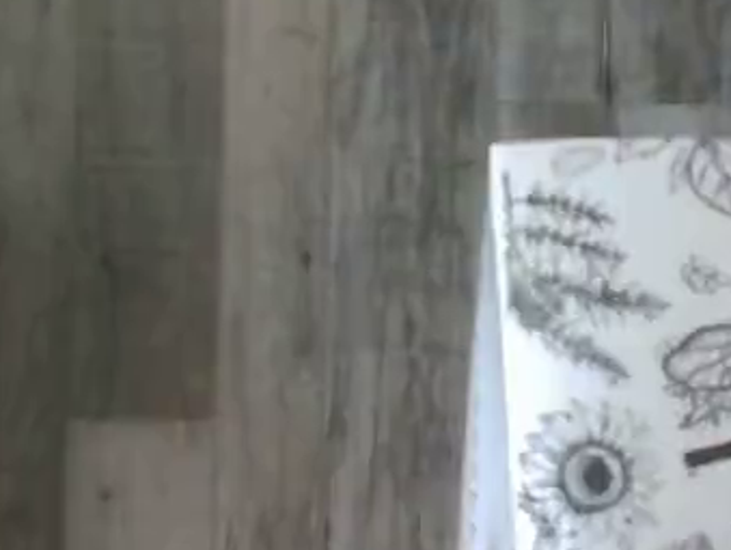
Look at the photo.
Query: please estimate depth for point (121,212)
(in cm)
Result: Close to 57.2 cm.
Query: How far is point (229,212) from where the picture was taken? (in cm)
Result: I'd estimate 56.8 cm.
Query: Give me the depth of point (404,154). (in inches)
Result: The depth is 22.2 in.
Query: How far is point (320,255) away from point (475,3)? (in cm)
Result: Straight line: 12.9 cm.
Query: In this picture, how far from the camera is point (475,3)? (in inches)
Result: About 22.1 in from the camera.
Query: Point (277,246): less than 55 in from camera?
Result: yes
